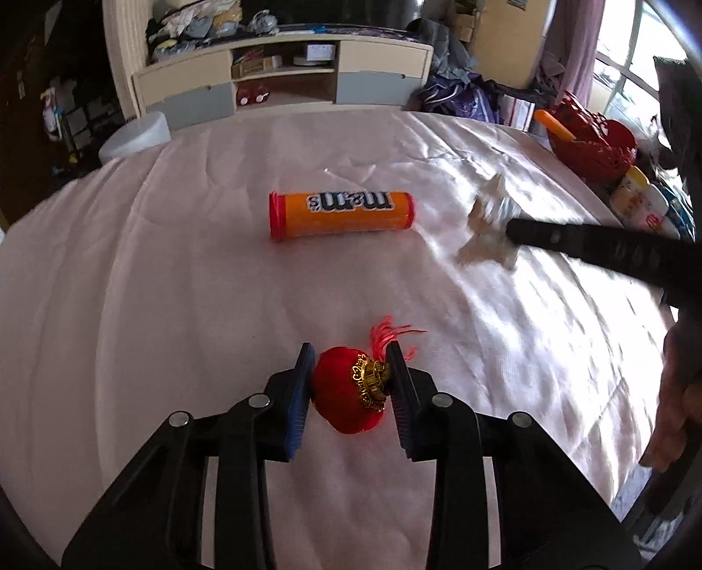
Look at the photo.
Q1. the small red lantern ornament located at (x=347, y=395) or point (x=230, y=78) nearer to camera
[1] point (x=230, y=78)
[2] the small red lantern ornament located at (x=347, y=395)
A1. 2

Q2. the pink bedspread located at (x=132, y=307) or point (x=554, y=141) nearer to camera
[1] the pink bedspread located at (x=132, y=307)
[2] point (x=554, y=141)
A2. 1

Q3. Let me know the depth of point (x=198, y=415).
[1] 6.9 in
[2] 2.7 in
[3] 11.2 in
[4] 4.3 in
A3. 4

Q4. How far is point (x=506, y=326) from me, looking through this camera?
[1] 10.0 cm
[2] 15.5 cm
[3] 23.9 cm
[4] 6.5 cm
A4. 2

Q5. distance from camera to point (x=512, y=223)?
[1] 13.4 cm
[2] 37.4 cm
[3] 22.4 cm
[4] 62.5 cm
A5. 1

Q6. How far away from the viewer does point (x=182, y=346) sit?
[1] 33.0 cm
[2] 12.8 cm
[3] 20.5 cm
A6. 2

